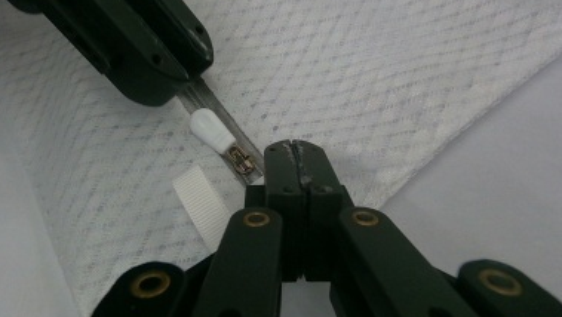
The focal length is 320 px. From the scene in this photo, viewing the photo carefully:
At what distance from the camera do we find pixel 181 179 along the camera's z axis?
0.344 ft

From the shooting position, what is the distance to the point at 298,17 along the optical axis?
0.488ft

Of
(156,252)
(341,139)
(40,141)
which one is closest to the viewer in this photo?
(156,252)

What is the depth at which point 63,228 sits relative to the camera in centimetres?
12.1

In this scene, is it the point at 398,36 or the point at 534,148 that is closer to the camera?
the point at 534,148

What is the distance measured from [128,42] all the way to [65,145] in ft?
0.231

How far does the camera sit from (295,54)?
0.141 metres

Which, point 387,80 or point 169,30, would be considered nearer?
point 169,30

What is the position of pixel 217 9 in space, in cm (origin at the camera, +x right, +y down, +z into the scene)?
(-3.2, -7.4, 15.8)

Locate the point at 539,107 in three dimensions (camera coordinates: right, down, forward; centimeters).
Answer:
(9.0, -1.8, 11.4)

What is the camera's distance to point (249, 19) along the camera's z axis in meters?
0.153

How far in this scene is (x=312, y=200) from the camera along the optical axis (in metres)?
0.072

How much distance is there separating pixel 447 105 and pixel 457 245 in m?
0.050

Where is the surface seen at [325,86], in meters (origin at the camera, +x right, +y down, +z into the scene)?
(0.018, -0.029, 0.131)

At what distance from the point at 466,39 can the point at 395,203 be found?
7.5cm

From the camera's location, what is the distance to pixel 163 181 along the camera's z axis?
0.122 metres

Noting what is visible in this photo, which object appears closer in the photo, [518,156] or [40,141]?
[518,156]

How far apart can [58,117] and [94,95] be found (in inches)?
0.79

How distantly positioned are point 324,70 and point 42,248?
0.432ft

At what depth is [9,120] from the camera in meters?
0.150

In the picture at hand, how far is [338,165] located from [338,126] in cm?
1.6

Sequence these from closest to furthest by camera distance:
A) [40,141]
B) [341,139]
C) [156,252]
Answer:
[156,252], [341,139], [40,141]

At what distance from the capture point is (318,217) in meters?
0.073
